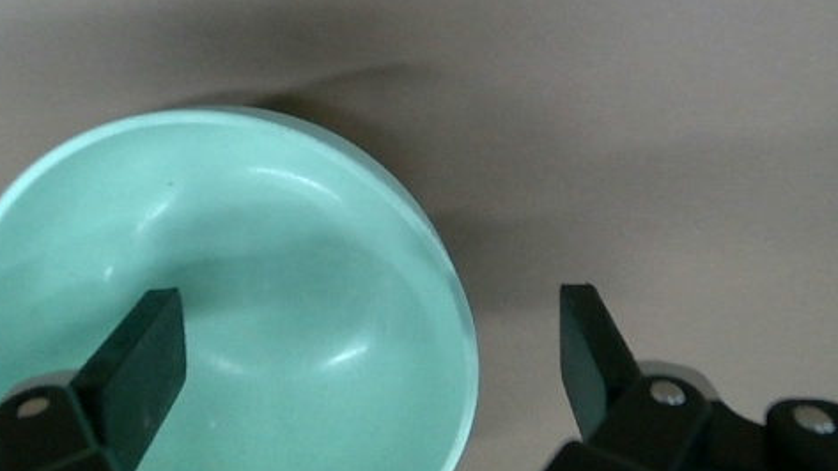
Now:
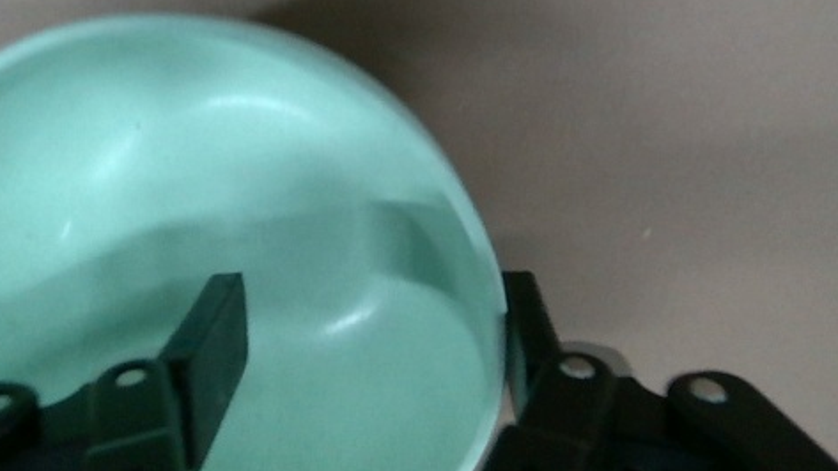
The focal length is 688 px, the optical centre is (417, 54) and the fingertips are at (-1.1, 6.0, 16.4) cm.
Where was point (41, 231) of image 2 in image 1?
[86, 272]
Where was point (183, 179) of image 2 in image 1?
[207, 232]
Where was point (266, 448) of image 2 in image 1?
[264, 465]
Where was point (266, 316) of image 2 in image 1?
[268, 350]
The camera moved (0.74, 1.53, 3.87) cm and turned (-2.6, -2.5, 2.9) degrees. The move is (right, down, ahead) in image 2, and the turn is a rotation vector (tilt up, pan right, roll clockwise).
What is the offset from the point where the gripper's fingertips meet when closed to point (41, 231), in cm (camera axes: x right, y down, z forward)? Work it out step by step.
In image 1: (86, 272)
Lens distortion: small
Corrected for the turn = (86, 272) rotated by (2.6, 2.5, -2.9) degrees = (137, 249)
Shift in x = 137 - 41 = 96 px
Pixels from centre = 137 - 417 = -280 px
Depth = (focal length * move right - pixels from centre * move ahead) / shift = (688 * 0.74 - (-280) * 3.87) / 96 = (509.12 - (-1083.6)) / 96 = 1592.72 / 96 = 16.6 cm
Right of the camera = (x - centre x) * depth / focal length = (41 - 417) * 16.6 / 688 = -9.1 cm
Down from the camera = (y - centre y) * depth / focal length = (231 - 54) * 16.6 / 688 = 4.3 cm
From the fingertips = (right, down, depth) - fingertips = (-9.1, 4.3, 16.6) - (-1.1, 6.0, 16.4) = (-8.0, -1.7, 0.2) cm
If I closed now, would that point be between the fingertips? no
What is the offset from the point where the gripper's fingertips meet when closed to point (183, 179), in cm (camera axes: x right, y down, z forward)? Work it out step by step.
In image 1: (207, 232)
Lens distortion: small
Corrected for the turn = (207, 232) rotated by (2.6, 2.5, -2.9) degrees = (250, 207)
Shift in x = 250 - 183 = 67 px
Pixels from centre = 250 - 417 = -167 px
Depth = (focal length * move right - pixels from centre * move ahead) / shift = (688 * 0.74 - (-167) * 3.87) / 67 = (509.12 - (-646.29)) / 67 = 1155.41 / 67 = 17.2 cm
Right of the camera = (x - centre x) * depth / focal length = (183 - 417) * 17.2 / 688 = -5.8 cm
Down from the camera = (y - centre y) * depth / focal length = (179 - 54) * 17.2 / 688 = 3.1 cm
From the fingertips = (right, down, depth) - fingertips = (-5.8, 3.1, 17.2) - (-1.1, 6.0, 16.4) = (-4.7, -2.9, 0.8) cm
If I closed now, would that point be between the fingertips? no
